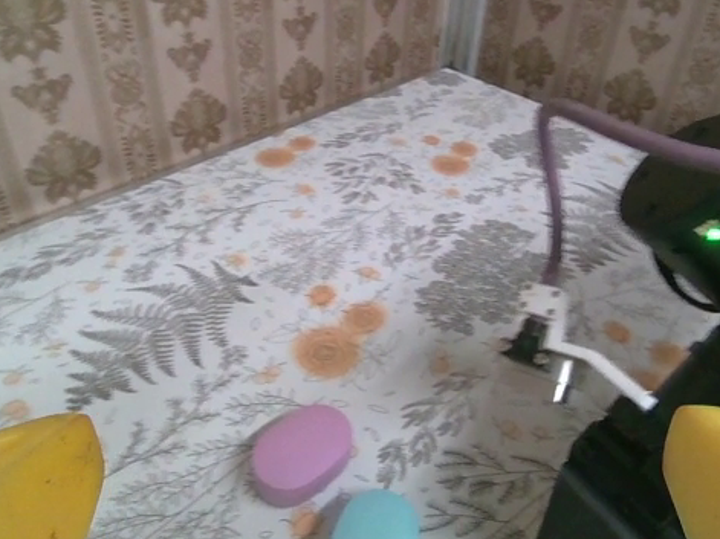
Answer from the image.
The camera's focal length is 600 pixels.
Query: Point to a green LED, then give the depth in centimetres.
Result: [711, 231], 21.3 centimetres
